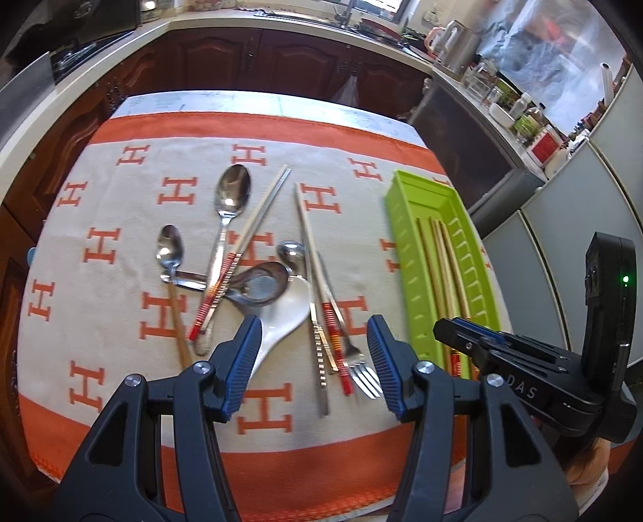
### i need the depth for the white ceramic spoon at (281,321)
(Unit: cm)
approximately 21.0 centimetres

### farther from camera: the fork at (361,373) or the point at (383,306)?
the point at (383,306)

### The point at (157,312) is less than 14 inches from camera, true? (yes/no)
yes

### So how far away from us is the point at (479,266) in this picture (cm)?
approximately 27.2 centimetres

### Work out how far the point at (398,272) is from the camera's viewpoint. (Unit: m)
approximately 0.280 metres

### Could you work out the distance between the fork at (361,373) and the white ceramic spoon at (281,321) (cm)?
approximately 9.0 centimetres

